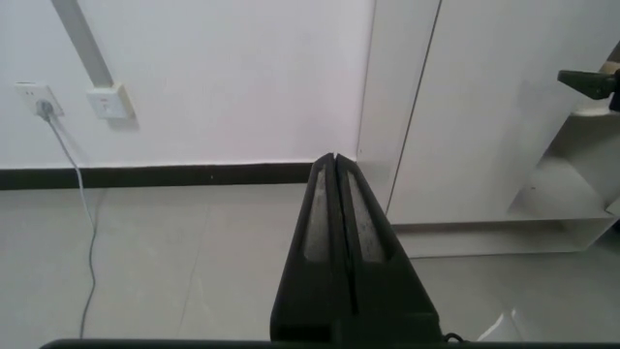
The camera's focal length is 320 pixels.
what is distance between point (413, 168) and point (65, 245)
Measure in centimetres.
approx. 75.5 centimetres
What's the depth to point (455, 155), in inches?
approx. 19.4 inches
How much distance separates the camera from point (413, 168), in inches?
approx. 19.7 inches
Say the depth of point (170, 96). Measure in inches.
approx. 26.0 inches
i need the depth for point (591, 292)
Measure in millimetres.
approx. 663 millimetres
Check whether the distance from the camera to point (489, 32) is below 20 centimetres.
nope
